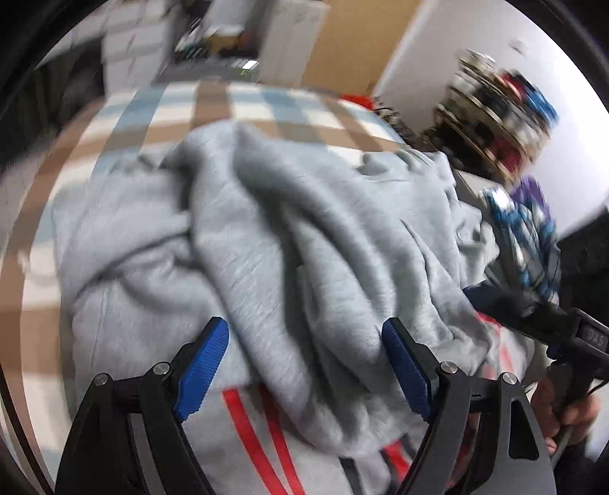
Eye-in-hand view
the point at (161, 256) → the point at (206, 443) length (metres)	0.11
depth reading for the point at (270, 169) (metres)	0.13
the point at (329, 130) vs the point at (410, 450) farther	point at (329, 130)
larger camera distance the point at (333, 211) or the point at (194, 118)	point at (194, 118)
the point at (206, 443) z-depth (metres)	0.10
